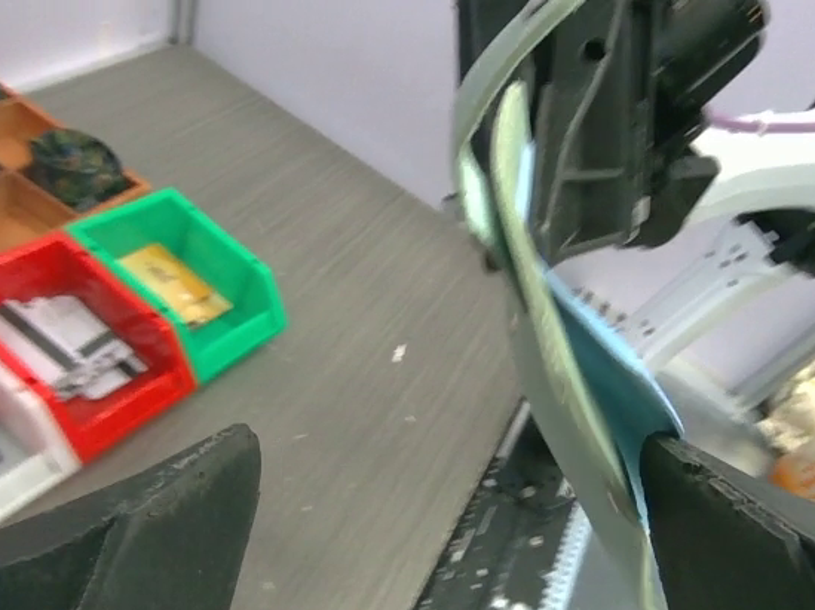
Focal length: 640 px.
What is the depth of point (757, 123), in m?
0.406
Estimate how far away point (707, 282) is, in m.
0.575
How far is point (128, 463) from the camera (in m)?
0.550
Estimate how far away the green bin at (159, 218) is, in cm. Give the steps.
Real span ≈ 18.6 cm
Opposite edges: (129, 204), (253, 349)
Span in pixels = sqrt((253 - 129)^2 + (349 - 204)^2) = 191 px
Depth = focal length * real span / span in pixels = 640 * 18.6 / 191 = 62.3 cm
